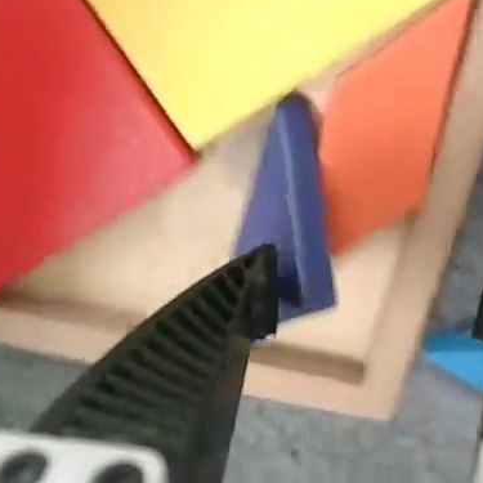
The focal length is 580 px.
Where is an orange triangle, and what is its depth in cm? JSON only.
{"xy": [396, 135], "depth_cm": 12.8}
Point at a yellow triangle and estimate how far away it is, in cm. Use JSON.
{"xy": [222, 19], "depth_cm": 12.4}
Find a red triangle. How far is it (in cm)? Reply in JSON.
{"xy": [48, 110], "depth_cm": 12.9}
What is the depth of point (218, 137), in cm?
13.5
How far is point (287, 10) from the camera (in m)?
0.123
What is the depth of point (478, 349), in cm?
14.1
